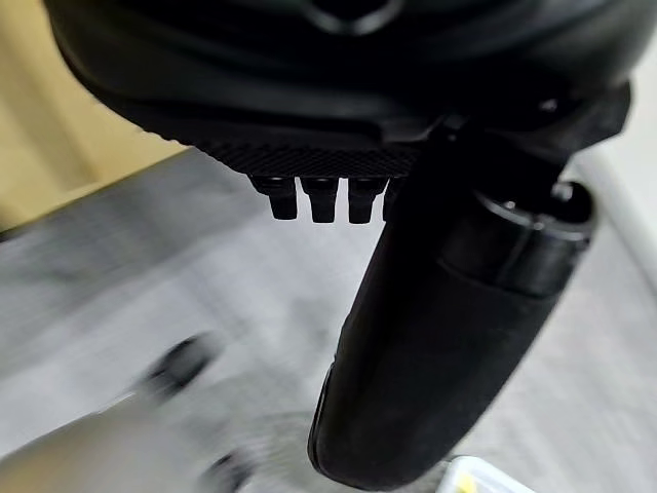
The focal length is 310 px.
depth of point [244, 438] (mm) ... 600
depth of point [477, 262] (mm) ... 56
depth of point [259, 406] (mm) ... 621
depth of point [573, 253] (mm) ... 54
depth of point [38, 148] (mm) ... 354
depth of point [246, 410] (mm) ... 610
